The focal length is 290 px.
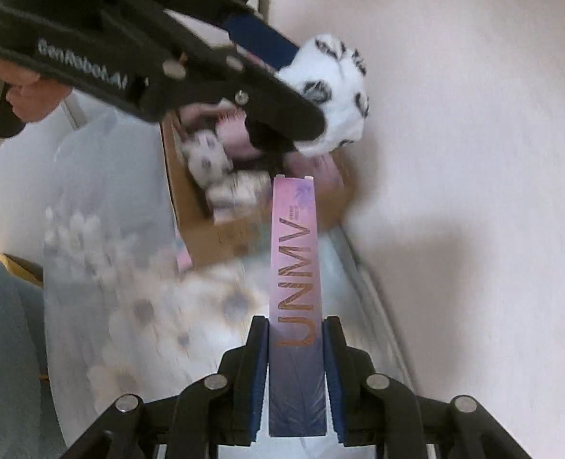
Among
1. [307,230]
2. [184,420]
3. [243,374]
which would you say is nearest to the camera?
[184,420]

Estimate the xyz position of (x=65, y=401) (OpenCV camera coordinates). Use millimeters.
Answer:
(-266, 200, 233)

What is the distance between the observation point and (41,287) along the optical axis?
293mm

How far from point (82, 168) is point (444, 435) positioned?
0.51 metres

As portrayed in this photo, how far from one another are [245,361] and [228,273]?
0.25 m

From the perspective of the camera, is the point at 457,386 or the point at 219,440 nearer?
the point at 219,440

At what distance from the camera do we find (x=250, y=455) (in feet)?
0.78

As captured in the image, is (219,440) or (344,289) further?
(344,289)

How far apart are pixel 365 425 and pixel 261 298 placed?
0.851ft

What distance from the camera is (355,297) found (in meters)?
0.32

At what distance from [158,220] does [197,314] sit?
0.13m

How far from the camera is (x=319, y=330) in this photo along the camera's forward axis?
10.8 centimetres

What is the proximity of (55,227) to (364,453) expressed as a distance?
19.60 inches

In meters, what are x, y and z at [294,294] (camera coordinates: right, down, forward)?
(0.005, 0.026, 0.117)

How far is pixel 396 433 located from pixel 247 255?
0.960ft

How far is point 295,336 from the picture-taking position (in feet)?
0.35

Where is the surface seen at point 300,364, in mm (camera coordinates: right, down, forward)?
(6, 50, 101)

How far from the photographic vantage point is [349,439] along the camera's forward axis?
0.06m

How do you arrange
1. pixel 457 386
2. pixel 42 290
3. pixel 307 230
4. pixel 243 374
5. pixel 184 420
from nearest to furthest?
pixel 184 420 < pixel 243 374 < pixel 307 230 < pixel 457 386 < pixel 42 290

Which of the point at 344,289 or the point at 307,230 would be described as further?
the point at 344,289

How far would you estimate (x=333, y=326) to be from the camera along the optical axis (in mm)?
105

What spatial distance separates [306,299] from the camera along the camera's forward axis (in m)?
0.12

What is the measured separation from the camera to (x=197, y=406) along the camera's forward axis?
65 mm
